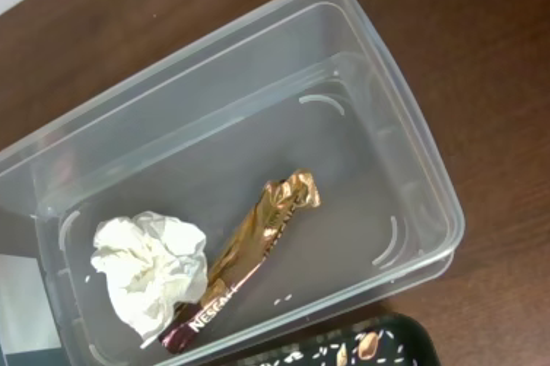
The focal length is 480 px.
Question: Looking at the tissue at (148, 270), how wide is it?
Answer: Around 8.5 cm.

